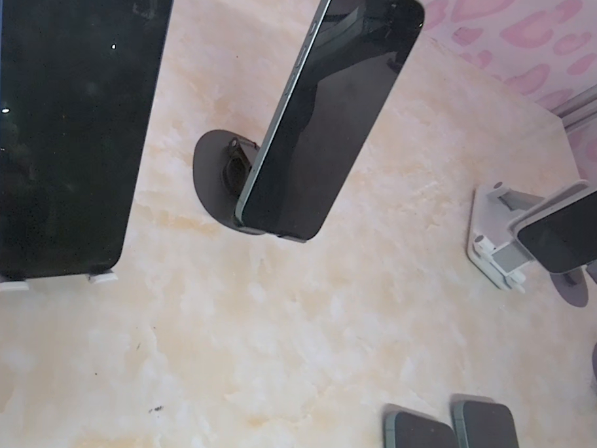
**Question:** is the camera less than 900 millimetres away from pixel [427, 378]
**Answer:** yes

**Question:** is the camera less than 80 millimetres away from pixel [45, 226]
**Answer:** no

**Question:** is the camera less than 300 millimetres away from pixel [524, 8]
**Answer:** no

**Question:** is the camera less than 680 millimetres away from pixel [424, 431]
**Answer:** yes

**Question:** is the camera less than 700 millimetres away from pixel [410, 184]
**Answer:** yes

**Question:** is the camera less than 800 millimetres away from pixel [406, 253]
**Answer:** yes

